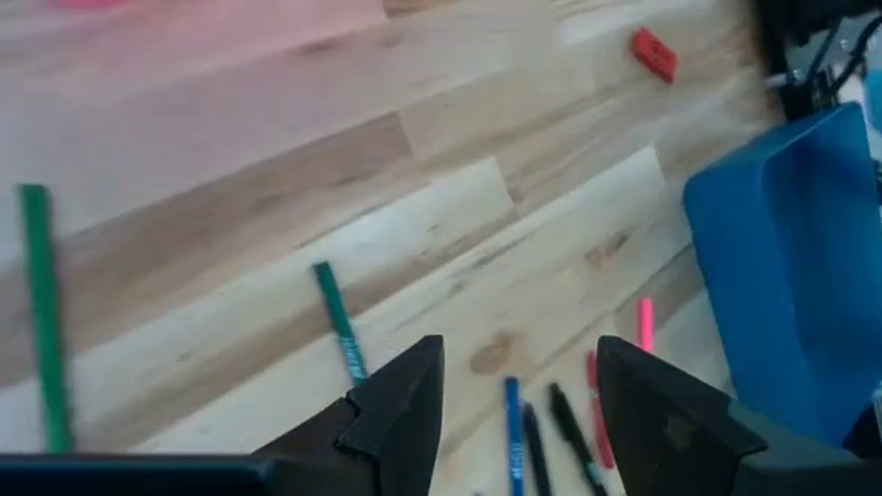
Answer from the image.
* **the green pencil at x=41, y=315 depth along approach from the fingertips:** 7.4 centimeters
* **L/R of the short green stick at x=338, y=320 w.r.t. gripper:** Left
* **TCP lateral offset to the green pencil at x=41, y=315:** Left by 18.2 centimeters
* **the short green stick at x=338, y=320 distance from viewpoint:** 24.7 centimeters
